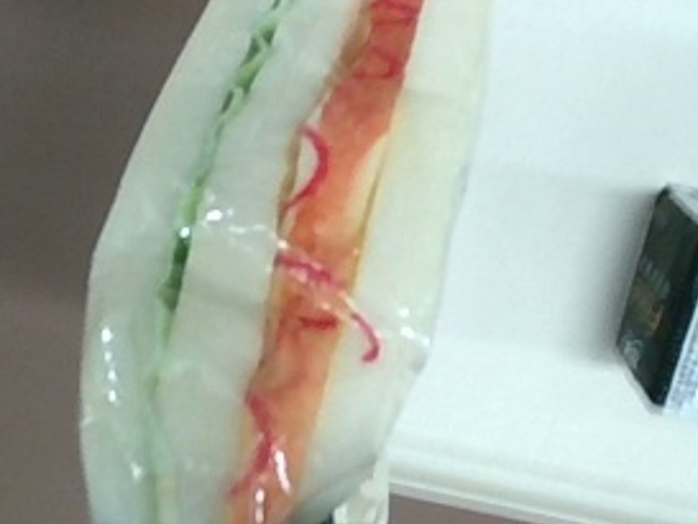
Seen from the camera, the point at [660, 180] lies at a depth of 40.1 cm.
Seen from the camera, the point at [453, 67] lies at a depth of 15.1 cm.
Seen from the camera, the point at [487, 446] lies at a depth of 44.5 cm.
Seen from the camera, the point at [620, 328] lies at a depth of 41.9 cm.
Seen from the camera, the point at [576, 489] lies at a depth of 45.3 cm.
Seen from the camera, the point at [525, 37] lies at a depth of 38.0 cm.
